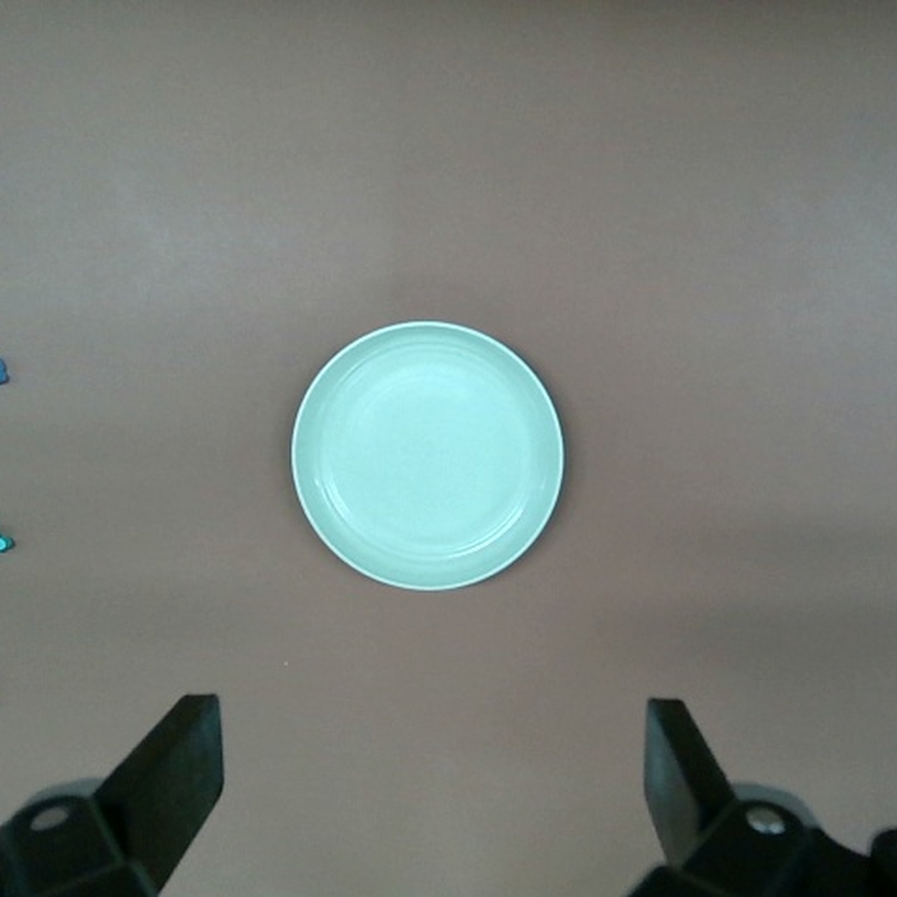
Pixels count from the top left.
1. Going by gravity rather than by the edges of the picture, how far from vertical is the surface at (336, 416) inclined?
72 degrees.
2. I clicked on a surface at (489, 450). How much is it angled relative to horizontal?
2 degrees.
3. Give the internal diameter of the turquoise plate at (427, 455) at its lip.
19 centimetres.
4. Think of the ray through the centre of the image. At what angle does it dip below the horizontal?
81 degrees.
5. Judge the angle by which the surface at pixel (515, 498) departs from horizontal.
22 degrees.
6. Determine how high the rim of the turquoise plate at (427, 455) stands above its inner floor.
2 centimetres.
